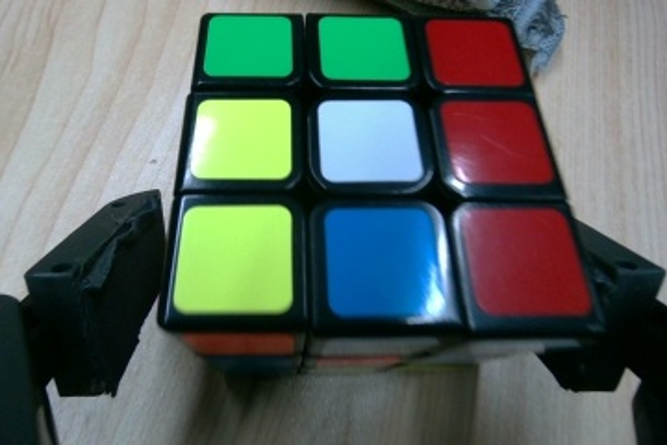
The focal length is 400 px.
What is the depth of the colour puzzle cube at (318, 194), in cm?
6.5
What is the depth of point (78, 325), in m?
0.07
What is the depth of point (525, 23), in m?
0.14
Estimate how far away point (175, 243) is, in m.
0.06
